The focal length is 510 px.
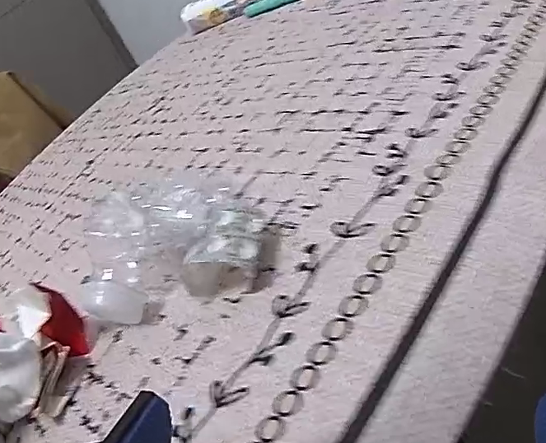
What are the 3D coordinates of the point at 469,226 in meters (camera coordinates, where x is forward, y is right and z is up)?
(0.205, 0.083, -0.002)

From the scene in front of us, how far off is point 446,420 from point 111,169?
1.293ft

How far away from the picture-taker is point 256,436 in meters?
0.175

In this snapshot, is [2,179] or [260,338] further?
[2,179]

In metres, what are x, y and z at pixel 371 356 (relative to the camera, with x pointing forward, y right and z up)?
(0.179, 0.035, -0.050)

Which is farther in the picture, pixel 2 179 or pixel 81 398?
pixel 2 179

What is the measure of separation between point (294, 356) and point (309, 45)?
0.359 meters

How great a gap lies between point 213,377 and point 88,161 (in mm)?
386

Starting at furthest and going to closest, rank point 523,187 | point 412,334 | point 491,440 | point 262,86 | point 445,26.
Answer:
point 491,440 > point 262,86 > point 445,26 > point 523,187 > point 412,334

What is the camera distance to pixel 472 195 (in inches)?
8.52

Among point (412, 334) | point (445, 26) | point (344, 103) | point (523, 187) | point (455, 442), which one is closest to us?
point (455, 442)

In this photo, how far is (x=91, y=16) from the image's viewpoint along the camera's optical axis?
1928mm

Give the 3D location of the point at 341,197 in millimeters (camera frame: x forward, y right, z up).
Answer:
(260, 35, 13)

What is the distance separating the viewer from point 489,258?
0.618 ft

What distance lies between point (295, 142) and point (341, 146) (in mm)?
40

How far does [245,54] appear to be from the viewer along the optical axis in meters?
0.546

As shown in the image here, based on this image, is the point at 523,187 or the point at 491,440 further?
the point at 491,440

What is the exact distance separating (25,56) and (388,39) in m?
1.808

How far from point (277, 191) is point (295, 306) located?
0.309 feet

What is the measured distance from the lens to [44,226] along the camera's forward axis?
45.2 centimetres

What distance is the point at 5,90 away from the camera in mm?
875

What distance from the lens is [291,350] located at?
199 millimetres

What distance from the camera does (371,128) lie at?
30.0 cm
